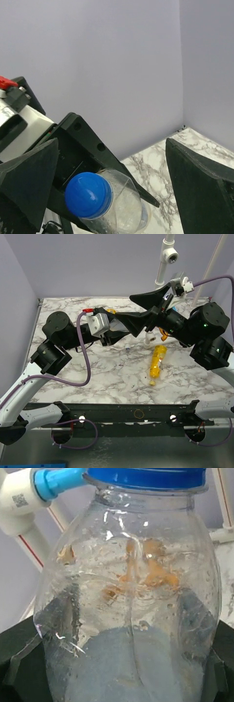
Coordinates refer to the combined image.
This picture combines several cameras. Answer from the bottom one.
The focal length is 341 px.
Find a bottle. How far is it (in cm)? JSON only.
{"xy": [128, 600], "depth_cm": 8.0}
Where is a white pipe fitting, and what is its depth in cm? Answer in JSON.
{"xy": [2, 497], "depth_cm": 29.2}
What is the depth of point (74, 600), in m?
0.086
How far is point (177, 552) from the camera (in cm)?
8.3
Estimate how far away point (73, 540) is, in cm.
8.9
